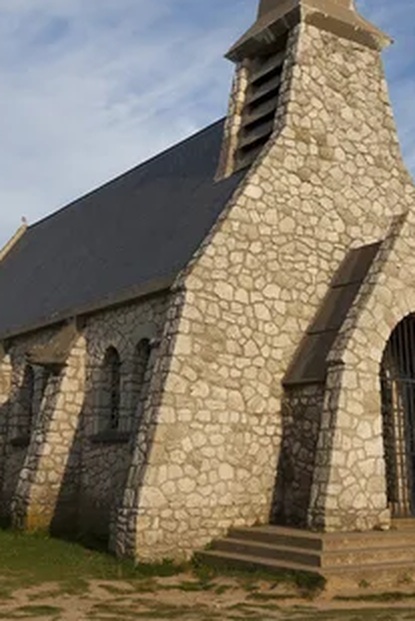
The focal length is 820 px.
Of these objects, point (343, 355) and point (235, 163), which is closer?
point (343, 355)

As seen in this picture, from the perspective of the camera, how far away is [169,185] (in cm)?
1941

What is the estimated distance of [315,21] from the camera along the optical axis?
1694 centimetres

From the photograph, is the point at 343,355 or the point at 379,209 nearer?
the point at 343,355

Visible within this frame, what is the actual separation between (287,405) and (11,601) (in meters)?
5.72

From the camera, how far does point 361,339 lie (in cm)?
1364

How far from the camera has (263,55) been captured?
1816 cm

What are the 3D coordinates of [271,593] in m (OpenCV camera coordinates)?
(0.83, 3.62, 11.18)

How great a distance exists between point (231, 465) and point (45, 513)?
177 inches

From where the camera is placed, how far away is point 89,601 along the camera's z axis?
10982 mm

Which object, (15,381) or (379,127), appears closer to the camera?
(379,127)

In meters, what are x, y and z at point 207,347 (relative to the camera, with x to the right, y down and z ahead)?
(0.00, 0.59, 13.79)

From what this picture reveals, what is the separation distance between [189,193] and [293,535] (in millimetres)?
8061

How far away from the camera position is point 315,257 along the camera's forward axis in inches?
612

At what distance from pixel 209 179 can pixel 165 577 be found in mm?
8429

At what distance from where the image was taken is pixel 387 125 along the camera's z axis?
57.1 ft

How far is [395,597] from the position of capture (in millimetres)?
11107

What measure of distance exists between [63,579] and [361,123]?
10459 mm

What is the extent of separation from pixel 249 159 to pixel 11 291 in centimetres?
1089

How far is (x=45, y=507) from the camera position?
16466 mm

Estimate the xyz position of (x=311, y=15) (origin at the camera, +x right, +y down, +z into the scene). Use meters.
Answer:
(2.22, -6.25, 16.75)

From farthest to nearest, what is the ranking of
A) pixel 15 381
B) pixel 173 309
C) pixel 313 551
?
pixel 15 381 > pixel 173 309 > pixel 313 551

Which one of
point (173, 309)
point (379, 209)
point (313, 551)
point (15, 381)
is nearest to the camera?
point (313, 551)
